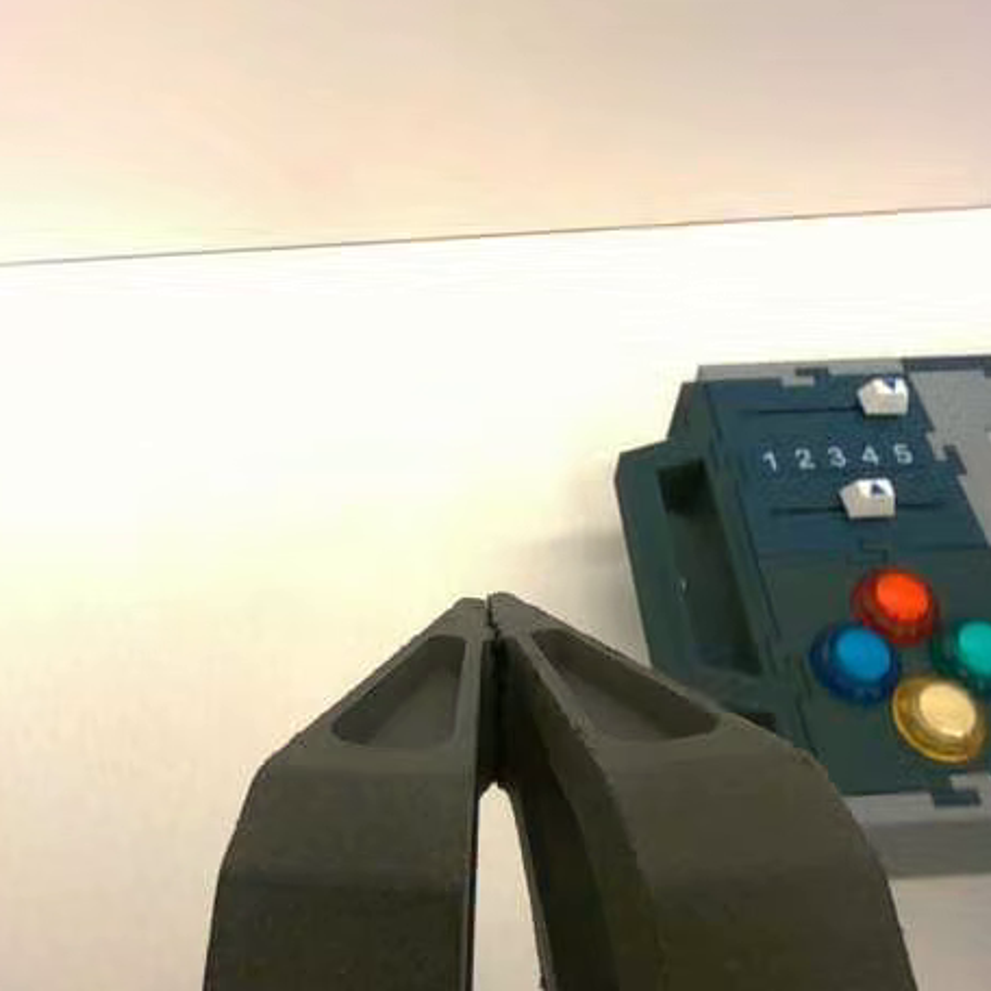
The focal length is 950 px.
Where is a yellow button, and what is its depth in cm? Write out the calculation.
Location: (937, 709)
Endpoints: (894, 719), (983, 719)
Apparent span = 983 - 894 = 89 px
Real span ≈ 3.0 cm
Depth = focal length * real span / apparent span = 950 * 3.0 / 89 = 32.0 cm
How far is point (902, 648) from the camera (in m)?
0.362
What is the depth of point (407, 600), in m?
0.471
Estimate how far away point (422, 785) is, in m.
0.081
